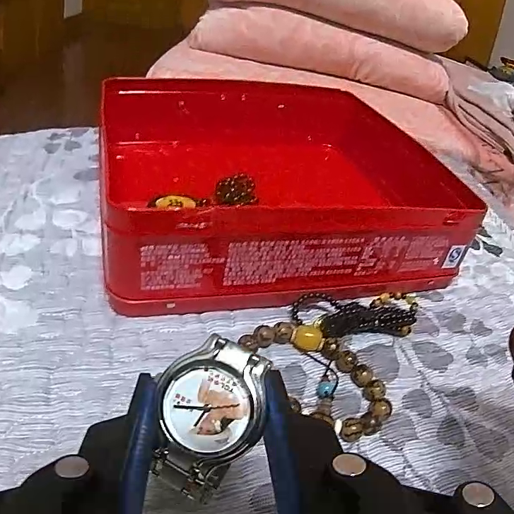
In image coordinates, is the watch located at x=214, y=408 located right or left of the red box located at x=355, y=210?
[a] left [b] right
[a] left
In the image, should the red box located at x=355, y=210 move up or down to reach the watch located at x=214, y=408?
[a] up [b] down
[b] down
versus the watch located at x=214, y=408, is the red box located at x=355, y=210 farther or closer in camera depth?
[a] farther [b] closer
[a] farther
width of the watch located at x=214, y=408 more than 1.3 centimetres?
[a] Yes [b] No
[a] Yes
